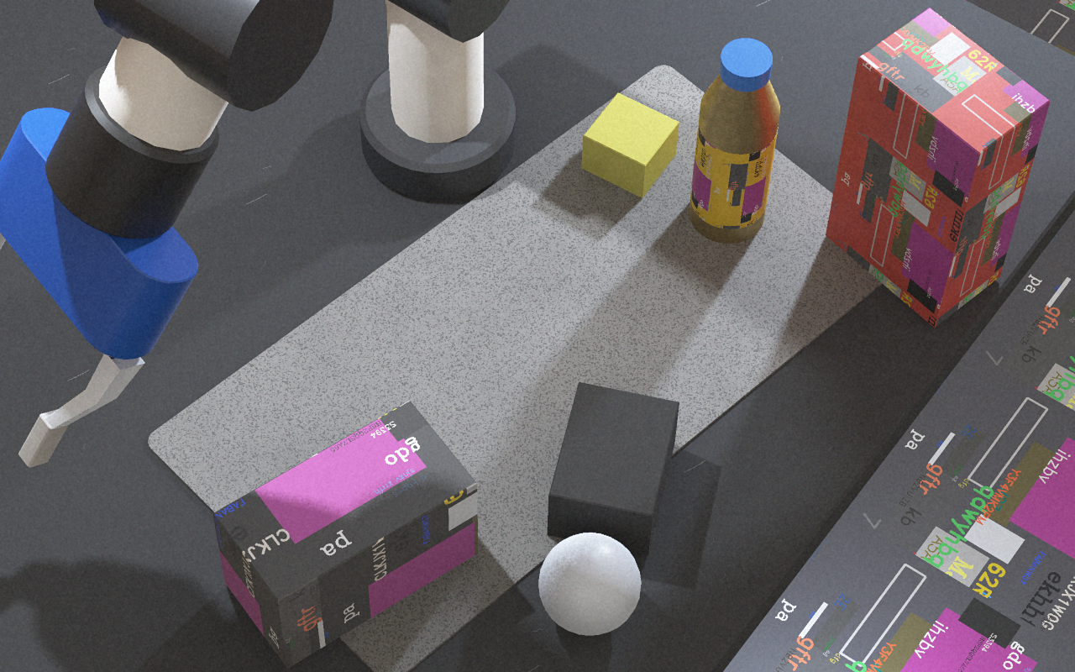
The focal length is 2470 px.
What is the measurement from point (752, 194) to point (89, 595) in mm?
461

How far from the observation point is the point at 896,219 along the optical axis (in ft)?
4.813

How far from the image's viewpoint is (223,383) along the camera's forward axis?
147.1 centimetres

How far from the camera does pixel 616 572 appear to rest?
1.344 m

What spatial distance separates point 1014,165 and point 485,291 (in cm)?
32.9

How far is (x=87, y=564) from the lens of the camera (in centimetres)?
140.2

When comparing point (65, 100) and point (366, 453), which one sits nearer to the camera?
point (366, 453)

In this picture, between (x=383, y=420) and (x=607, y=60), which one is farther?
(x=607, y=60)

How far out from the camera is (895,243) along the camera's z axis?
4.863ft

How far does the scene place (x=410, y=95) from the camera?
150.6cm

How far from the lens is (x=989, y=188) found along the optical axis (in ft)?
4.629

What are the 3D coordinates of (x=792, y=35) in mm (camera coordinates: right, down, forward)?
(169, -199, 1639)

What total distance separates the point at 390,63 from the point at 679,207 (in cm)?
20.3

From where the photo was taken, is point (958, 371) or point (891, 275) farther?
point (958, 371)

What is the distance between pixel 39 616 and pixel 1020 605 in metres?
1.115

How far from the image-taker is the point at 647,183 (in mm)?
1549

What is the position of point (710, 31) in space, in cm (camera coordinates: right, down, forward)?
(11.5, -20.2, 164.0)
